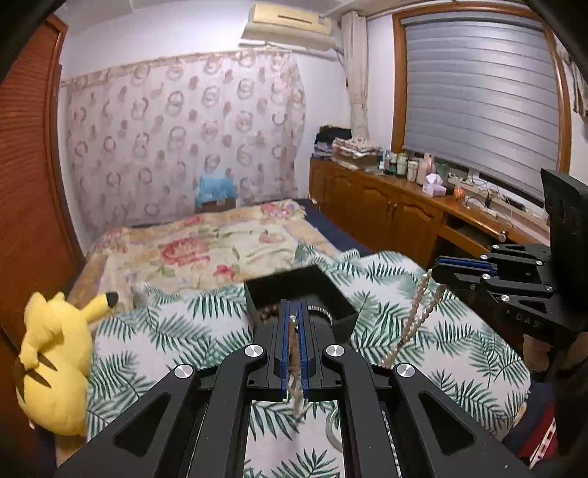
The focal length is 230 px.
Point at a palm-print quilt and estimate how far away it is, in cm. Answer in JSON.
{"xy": [197, 327], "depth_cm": 32.2}
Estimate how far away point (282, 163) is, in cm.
209.7
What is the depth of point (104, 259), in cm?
85.9
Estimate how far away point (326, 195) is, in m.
2.134
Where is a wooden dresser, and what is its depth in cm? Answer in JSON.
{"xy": [386, 213], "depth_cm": 150.1}
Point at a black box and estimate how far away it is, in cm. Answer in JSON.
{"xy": [305, 282], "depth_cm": 38.8}
